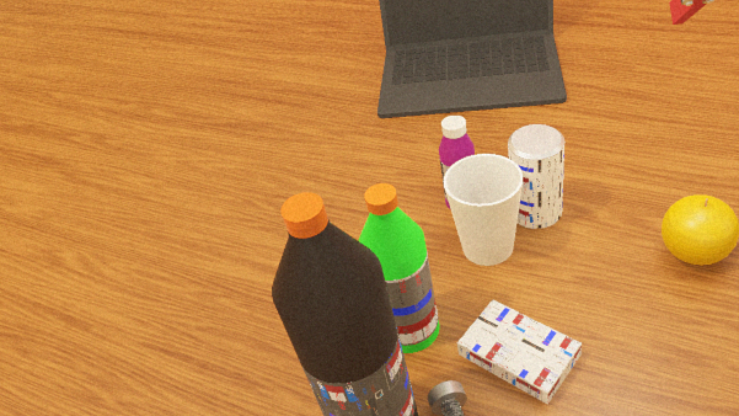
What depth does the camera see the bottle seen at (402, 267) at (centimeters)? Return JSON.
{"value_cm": 62.7}
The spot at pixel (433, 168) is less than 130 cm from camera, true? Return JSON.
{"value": true}
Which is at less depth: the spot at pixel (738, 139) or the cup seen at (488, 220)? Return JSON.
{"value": "cup seen at (488, 220)"}
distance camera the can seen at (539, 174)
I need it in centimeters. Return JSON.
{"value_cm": 75.6}
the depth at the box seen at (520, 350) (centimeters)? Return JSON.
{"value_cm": 67.1}
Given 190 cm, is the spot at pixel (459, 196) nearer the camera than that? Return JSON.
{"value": true}
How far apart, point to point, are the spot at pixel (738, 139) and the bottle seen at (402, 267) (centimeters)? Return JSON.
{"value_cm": 55.9}
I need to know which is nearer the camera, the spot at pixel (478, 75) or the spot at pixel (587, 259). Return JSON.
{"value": "spot at pixel (587, 259)"}
